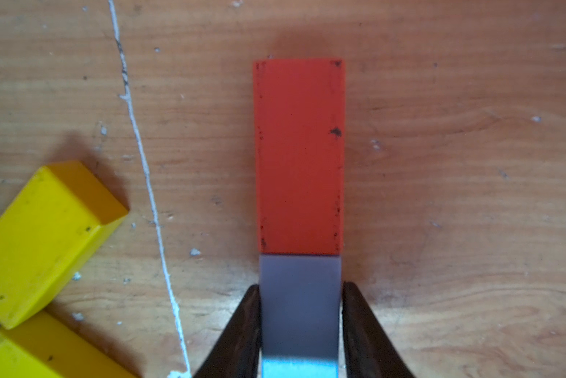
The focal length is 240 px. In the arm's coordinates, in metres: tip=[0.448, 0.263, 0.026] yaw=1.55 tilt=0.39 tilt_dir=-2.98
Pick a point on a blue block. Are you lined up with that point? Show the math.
Blue block: pixel (300, 323)
Spot straight below the gripper: (304, 297)
Gap right in the picture ≈ -0.001 m
Gap up in the picture ≈ -0.001 m
Picture right, in the arm's axes = (cos(yaw), sin(yaw)) = (cos(1.55), sin(1.55)) = (0.021, 1.000)
Picture up, in the arm's axes = (-sin(yaw), cos(yaw)) = (-1.000, 0.021)
Move = gap right × picture right + gap up × picture up = -0.001 × (0.021, 1.000) + (-0.001) × (-1.000, 0.021) = (0.001, -0.001) m
Goal = tip + move = (0.448, 0.263) + (0.001, -0.001) = (0.449, 0.262) m
Distance to move = √(0.001² + (-0.001)²) = 0.001 m
Lined up (within 0.02 m)? 0.001 < 0.02, so yes
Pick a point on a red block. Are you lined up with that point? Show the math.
Red block: pixel (298, 157)
Spot straight below the gripper: (304, 297)
Gap right in the picture ≈ -0.002 m
Gap up in the picture ≈ 0.053 m
Picture right, in the arm's axes = (cos(yaw), sin(yaw)) = (cos(1.55), sin(1.55)) = (0.021, 1.000)
Picture up, in the arm's axes = (-sin(yaw), cos(yaw)) = (-1.000, 0.021)
Move = gap right × picture right + gap up × picture up = -0.002 × (0.021, 1.000) + 0.053 × (-1.000, 0.021) = (-0.053, -0.001) m
Goal = tip + move = (0.448, 0.263) + (-0.053, -0.001) = (0.395, 0.262) m
Distance to move = √((-0.053)² + (-0.001)²) = 0.053 m
Lined up (within 0.02 m)? 0.053 ≥ 0.02, so no
